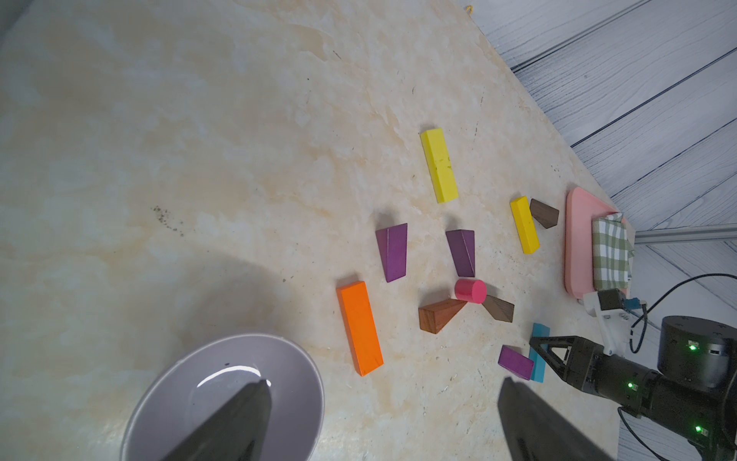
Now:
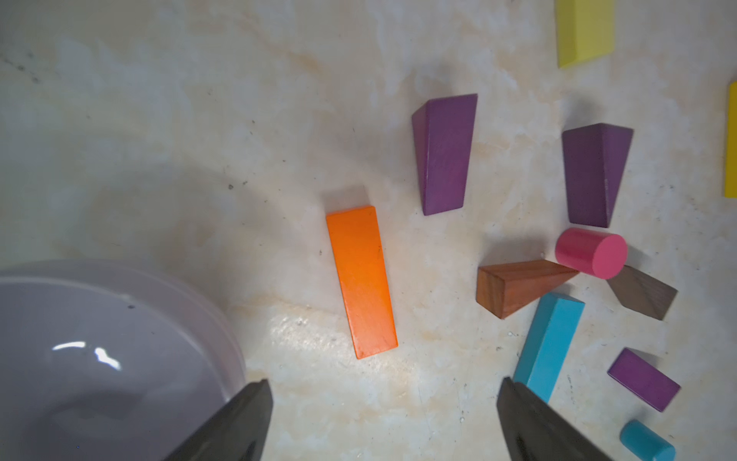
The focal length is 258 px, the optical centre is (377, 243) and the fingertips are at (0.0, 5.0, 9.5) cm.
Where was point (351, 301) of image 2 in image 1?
[356, 339]
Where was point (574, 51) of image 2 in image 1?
[442, 196]
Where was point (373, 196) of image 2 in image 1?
[360, 275]
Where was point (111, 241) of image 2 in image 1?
[211, 322]
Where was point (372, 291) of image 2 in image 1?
[367, 330]
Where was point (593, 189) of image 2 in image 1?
[464, 259]
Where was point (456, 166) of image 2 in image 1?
[401, 255]
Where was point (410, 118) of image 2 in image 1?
[374, 233]
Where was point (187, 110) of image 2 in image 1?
[262, 241]
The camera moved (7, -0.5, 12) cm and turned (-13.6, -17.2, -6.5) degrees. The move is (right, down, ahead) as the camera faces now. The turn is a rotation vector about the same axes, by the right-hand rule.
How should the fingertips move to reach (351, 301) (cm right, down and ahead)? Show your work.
Same point in image 1: (356, 339)
Lens distortion: small
With the camera's turn undone = (356, 339) rotated by (13.6, 17.2, 6.5) degrees = (427, 276)
Shift in x = 427 - 351 = 76 px
Pixels from centre = 427 - 377 = 50 px
Depth = (focal length * move right - pixels from centre * move ahead) / shift = (258 * 7 - 50 * 12) / 76 = (1806 - 600) / 76 = 1206 / 76 = 15.9 cm
Right of the camera ≈ -1.6 cm
Down from the camera ≈ 3.3 cm
From the fingertips = (right, down, depth) - fingertips = (-1.6, 3.3, 15.9) - (0.0, 5.0, 9.5) = (-1.6, -1.7, 6.4) cm
Would closing now pinch that exact spot? no
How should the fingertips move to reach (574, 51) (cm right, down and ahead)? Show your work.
Same point in image 1: (442, 196)
Lens distortion: small
With the camera's turn undone = (442, 196) rotated by (13.6, 17.2, 6.5) degrees = (554, 131)
Shift in y = 131 - 51 = 80 px
Pixels from centre = 131 - 243 = -112 px
Depth = (focal length * move down - pixels from centre * move ahead) / shift = (258 * (-0.5) - (-112) * 12) / 80 = (-129 - (-1344)) / 80 = 1215 / 80 = 15.2 cm
Right of the camera ≈ 11.6 cm
Down from the camera ≈ -10.7 cm
From the fingertips = (right, down, depth) - fingertips = (11.6, -10.7, 15.2) - (0.0, 5.0, 9.5) = (11.6, -15.7, 5.7) cm
Would closing now pinch that exact spot? no
